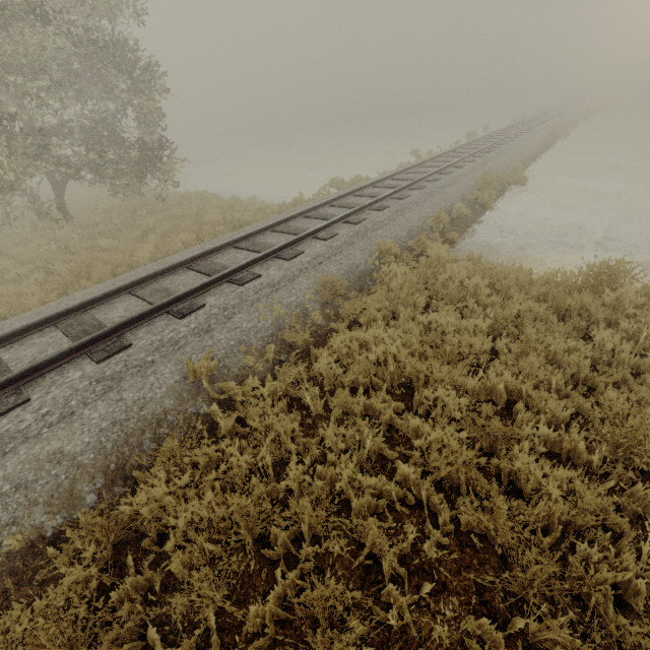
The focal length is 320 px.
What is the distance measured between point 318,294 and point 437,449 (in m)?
3.75

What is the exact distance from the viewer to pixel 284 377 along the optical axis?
189 inches

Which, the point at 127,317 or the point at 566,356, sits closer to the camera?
the point at 566,356

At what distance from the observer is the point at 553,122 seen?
2680 cm

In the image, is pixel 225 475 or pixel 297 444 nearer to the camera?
pixel 225 475

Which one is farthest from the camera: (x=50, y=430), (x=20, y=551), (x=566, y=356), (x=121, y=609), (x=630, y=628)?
(x=566, y=356)

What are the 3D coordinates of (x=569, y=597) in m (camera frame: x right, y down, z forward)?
(1.98, 2.22, 2.64)

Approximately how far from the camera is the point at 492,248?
884cm

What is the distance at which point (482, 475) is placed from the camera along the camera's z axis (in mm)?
3629

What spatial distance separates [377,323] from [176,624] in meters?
4.65

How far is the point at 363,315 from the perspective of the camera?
573 cm

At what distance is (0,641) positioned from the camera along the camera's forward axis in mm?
2779

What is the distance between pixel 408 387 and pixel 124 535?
150 inches

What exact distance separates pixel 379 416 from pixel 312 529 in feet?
5.46

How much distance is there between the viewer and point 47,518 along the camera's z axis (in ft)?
10.9

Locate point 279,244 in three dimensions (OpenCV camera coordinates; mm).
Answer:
(-1084, -1936, 7793)

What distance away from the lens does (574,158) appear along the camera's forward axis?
20.0 meters

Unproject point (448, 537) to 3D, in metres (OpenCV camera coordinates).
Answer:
(1.20, 2.07, 3.16)

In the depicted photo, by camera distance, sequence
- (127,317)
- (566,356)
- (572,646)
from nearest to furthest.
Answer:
(572,646) < (566,356) < (127,317)

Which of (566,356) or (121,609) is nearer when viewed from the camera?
(121,609)

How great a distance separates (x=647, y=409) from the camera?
3.25 meters
